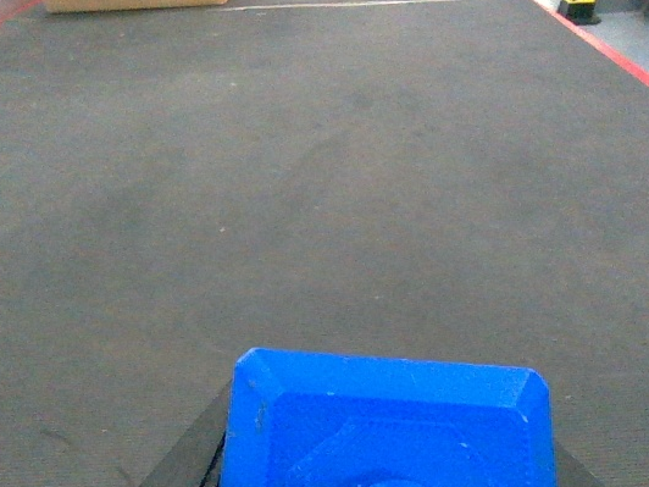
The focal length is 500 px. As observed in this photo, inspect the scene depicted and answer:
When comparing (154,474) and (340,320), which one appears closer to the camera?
(154,474)

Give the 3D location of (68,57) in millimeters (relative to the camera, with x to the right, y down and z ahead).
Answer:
(-505, -366, 987)

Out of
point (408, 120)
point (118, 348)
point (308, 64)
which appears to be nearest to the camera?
point (118, 348)

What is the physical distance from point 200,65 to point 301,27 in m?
0.276

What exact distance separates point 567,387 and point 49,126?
754 millimetres

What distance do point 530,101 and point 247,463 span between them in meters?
0.786

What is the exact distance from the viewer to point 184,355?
37.9 cm

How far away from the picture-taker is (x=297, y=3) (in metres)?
1.237

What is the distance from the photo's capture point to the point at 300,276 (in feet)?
1.472

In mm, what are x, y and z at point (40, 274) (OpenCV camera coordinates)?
(-271, 29, 466)

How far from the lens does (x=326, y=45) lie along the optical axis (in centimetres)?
98.0

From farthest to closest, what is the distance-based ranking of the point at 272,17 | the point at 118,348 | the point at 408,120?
the point at 272,17 → the point at 408,120 → the point at 118,348

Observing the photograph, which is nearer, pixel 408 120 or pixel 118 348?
pixel 118 348

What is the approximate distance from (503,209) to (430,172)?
0.339ft

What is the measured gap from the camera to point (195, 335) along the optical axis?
39.6cm

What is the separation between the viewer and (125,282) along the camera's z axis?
45.1cm

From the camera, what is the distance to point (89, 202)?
56.5 centimetres

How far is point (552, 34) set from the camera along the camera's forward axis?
0.983m

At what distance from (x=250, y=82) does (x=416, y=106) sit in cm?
28.7

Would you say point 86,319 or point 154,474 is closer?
point 154,474

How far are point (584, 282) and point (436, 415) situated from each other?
420 mm

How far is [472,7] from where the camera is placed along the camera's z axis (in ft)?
3.740

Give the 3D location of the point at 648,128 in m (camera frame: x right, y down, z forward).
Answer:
(0.431, -0.153, 0.662)
